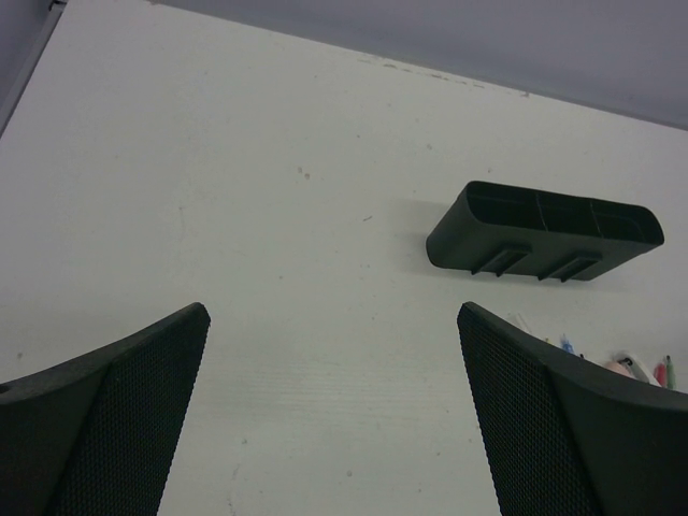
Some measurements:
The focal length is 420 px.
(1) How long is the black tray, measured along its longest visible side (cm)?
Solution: 23.1 centimetres
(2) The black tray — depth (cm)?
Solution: 40.0 centimetres
